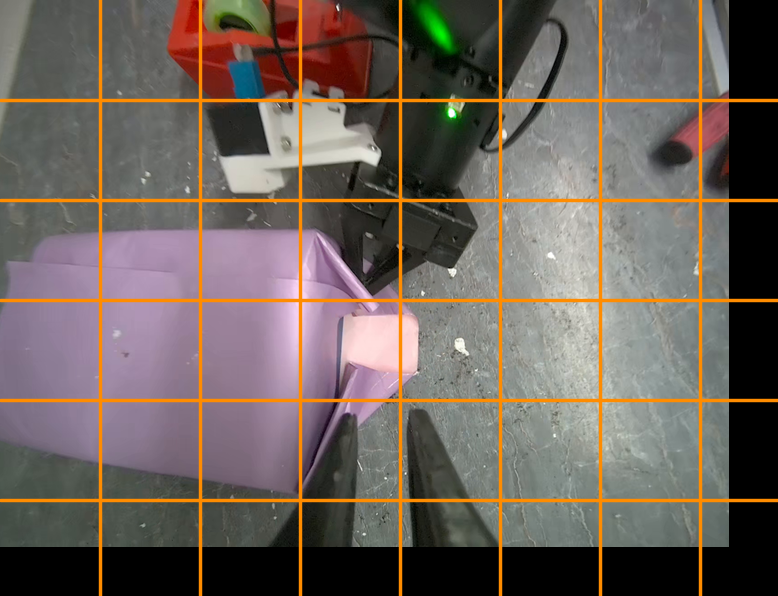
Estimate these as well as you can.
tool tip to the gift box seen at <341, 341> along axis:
11.4 centimetres
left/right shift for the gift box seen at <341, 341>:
2.8 centimetres left
